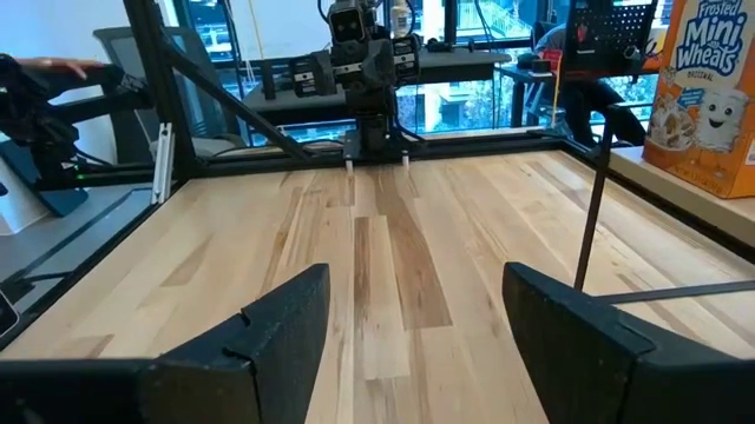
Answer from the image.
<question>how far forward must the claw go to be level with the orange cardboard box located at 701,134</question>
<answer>4.6 inches ahead.</answer>
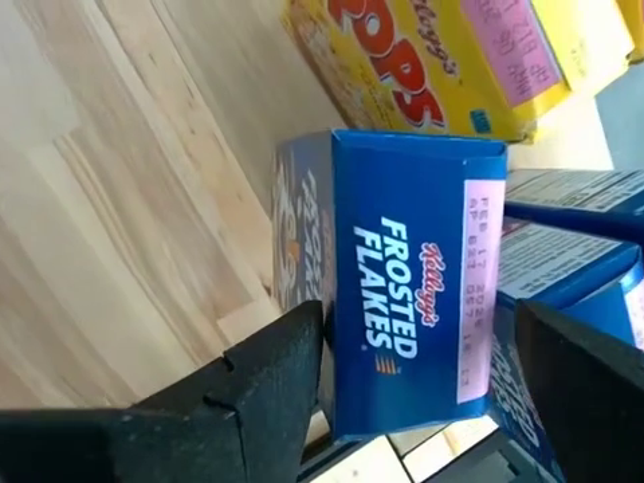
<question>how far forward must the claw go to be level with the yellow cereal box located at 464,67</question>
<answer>0.7 inches ahead.</answer>
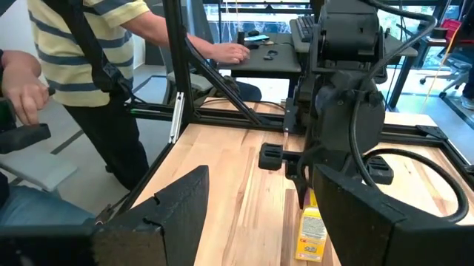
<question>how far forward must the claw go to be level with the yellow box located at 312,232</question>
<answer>7.2 inches ahead.</answer>
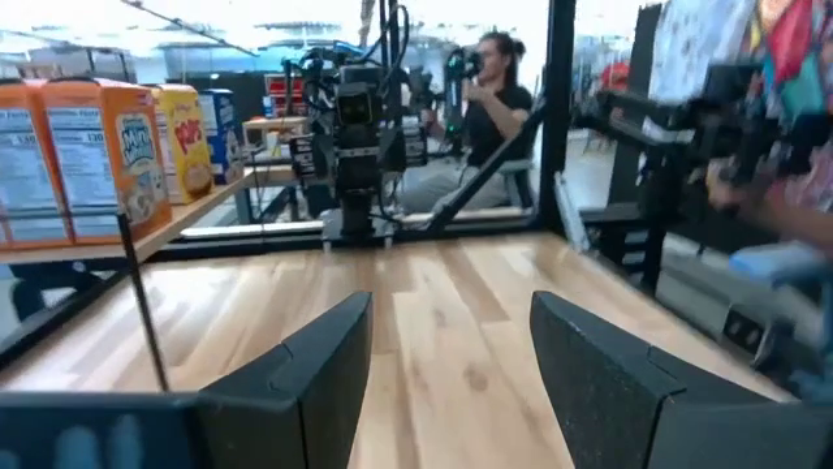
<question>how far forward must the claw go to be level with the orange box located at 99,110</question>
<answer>8.7 inches ahead.</answer>
